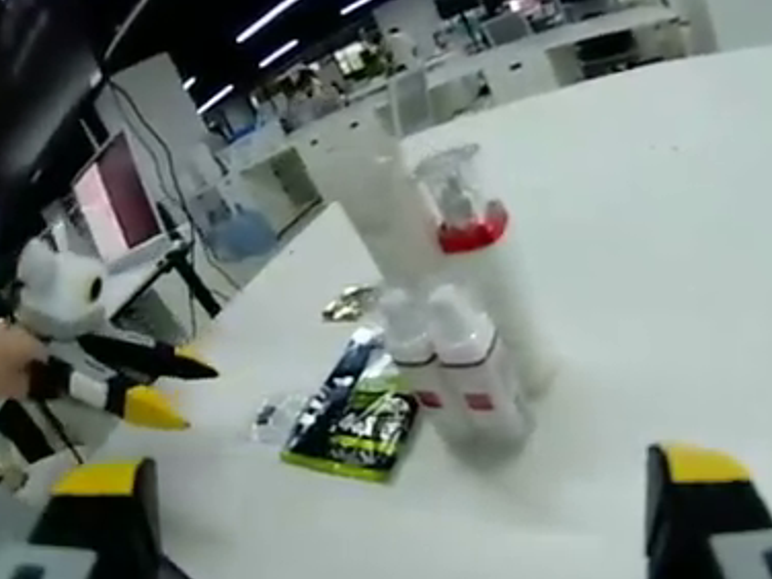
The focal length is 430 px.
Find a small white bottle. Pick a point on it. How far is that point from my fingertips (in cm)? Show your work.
Where the fingertips would meet: pixel (436, 440), depth ≈ 12.8 cm
Small white bottle: pixel (471, 350), depth ≈ 20.9 cm
Ahead = object depth - fingertip depth = 20.9 - 12.8 = 8.1 cm
Right of the fingertips ≈ 2.4 cm
Down from the fingertips ≈ -1.3 cm
Distance = √(ahead² + right² + down²) = √(8.1² + 2.4² + (-1.3)²) = 8.5 cm
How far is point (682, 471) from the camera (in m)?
0.08
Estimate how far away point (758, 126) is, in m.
0.41
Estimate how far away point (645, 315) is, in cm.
27.9
